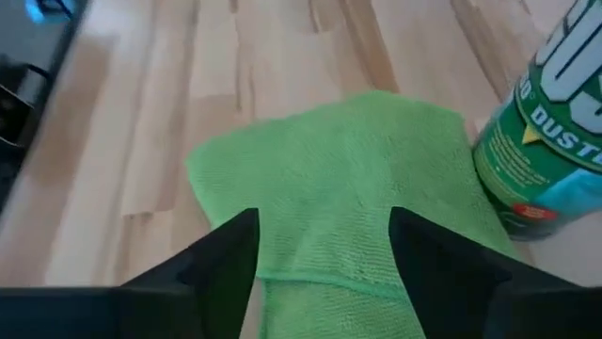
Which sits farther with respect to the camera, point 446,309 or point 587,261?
point 587,261

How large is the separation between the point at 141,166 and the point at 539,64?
0.830ft

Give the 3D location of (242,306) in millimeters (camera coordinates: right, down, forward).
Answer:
(-15, 37, 83)

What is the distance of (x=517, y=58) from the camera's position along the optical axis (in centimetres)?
23.9

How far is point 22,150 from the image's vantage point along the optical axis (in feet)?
0.831

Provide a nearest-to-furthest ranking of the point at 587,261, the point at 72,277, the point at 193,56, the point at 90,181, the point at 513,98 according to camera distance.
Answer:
the point at 513,98, the point at 587,261, the point at 72,277, the point at 90,181, the point at 193,56

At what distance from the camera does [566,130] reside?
0.363 feet

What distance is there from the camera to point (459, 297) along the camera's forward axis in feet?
0.223

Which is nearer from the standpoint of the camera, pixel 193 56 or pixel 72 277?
pixel 72 277

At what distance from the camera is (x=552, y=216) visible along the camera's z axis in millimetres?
145

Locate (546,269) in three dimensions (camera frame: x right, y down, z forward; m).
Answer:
(0.141, 0.056, 0.173)

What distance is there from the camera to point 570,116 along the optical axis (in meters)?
0.107

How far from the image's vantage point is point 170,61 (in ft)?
0.962

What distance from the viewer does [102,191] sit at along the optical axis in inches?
9.29

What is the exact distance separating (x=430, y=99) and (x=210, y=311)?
22.5 cm

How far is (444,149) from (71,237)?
263 millimetres

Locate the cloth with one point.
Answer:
(348,188)

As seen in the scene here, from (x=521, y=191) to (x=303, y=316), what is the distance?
0.126 m
